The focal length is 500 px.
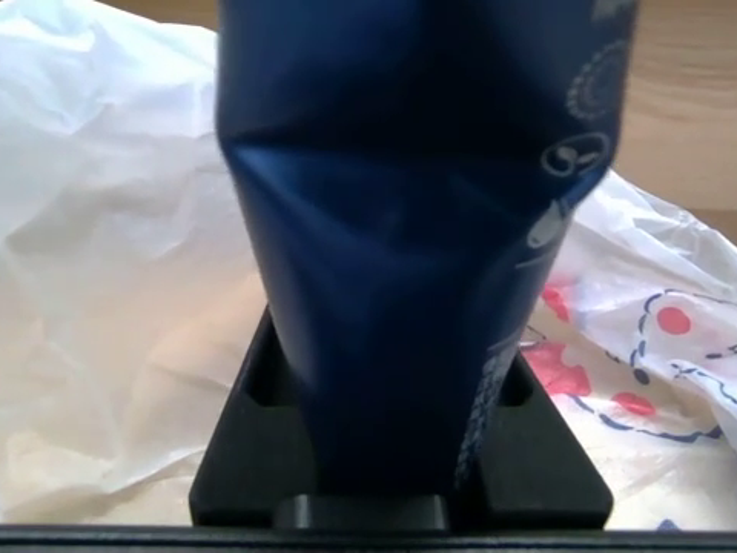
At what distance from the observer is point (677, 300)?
199mm

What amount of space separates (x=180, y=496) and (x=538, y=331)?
16.1 centimetres

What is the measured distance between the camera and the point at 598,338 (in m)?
0.21

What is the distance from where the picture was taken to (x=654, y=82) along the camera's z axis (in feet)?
1.19

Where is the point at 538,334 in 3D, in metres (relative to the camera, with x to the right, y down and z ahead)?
(0.075, 0.026, 0.228)

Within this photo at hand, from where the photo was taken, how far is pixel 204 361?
0.20m

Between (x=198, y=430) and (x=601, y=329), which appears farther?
(x=601, y=329)

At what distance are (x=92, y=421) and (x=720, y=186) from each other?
44.8 centimetres

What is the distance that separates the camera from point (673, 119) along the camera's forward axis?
0.38 m

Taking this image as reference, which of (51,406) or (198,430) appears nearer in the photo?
(51,406)

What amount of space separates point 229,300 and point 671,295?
0.580ft

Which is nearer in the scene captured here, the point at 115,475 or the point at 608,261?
the point at 115,475

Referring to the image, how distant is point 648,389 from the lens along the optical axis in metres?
0.20

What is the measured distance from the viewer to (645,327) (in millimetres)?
203

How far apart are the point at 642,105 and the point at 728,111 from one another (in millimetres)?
60

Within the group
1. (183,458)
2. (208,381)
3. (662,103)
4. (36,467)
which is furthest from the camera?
(662,103)

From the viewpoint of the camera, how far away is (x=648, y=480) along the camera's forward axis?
0.17 meters

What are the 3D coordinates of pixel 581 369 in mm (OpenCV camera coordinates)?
(88, 39, 213)

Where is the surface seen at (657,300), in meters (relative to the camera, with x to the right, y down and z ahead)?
(0.113, 0.009, 0.203)

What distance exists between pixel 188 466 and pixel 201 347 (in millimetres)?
50

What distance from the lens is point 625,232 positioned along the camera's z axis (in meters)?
0.21

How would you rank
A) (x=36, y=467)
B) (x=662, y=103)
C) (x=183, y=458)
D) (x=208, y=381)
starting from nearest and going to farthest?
(x=36, y=467)
(x=183, y=458)
(x=208, y=381)
(x=662, y=103)

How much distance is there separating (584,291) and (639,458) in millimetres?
70
